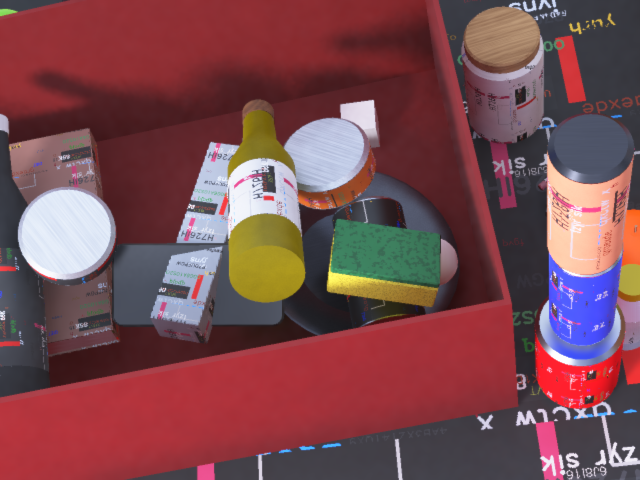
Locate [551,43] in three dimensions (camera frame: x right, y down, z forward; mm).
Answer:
(251, -213, 1196)

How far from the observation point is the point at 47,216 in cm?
97.5

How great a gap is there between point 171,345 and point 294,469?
183mm

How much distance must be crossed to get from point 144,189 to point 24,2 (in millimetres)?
344

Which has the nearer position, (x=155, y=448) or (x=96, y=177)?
(x=155, y=448)

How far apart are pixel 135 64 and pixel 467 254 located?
0.391 m

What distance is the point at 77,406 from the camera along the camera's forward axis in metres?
0.880

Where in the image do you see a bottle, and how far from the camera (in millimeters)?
[263, 212], 881 millimeters

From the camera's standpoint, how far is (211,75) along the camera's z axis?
3.822 ft

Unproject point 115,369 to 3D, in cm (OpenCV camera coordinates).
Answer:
(-20.3, 12.9, 109.7)

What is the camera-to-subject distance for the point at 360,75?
1.197 m

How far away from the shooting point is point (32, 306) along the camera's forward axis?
98.3 centimetres

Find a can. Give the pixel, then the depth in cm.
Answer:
(331, 162), 98.6 cm

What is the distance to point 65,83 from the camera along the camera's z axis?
45.11 inches

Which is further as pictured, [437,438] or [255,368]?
[437,438]

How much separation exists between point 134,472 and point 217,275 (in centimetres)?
20.4

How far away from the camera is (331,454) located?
1.018m

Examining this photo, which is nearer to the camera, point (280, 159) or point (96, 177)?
point (280, 159)

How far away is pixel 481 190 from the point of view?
0.870 meters
